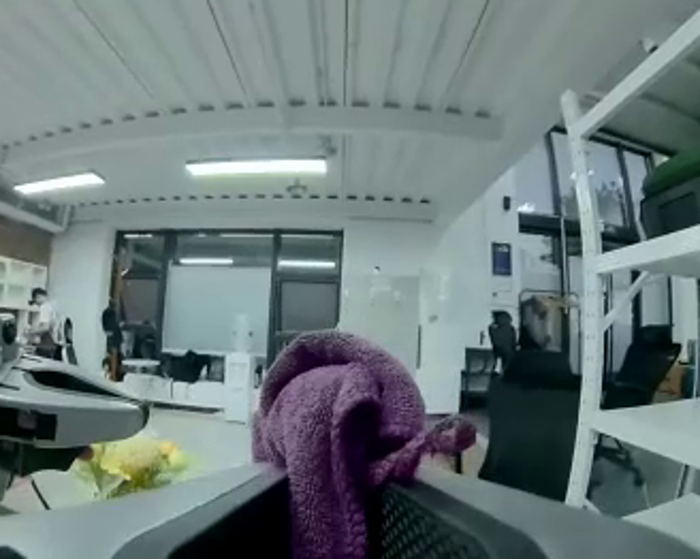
closer to camera: pixel (476, 293) or pixel (48, 432)? -> pixel (48, 432)
Tell me how far into the scene pixel (432, 54) sits, measured from the camera. -> 5.8 ft
From the camera's point of view, is pixel (235, 453) more than 6 ft away? Return a boolean. -> true
What depth would a depth sensor at the camera report for pixel (188, 216)? -> 13.9 ft
Checking: how far is pixel (353, 82) from my camera right now? -> 6.8 ft
How far away does pixel (472, 269) sit from the point where this was shot? -> 13.5 ft
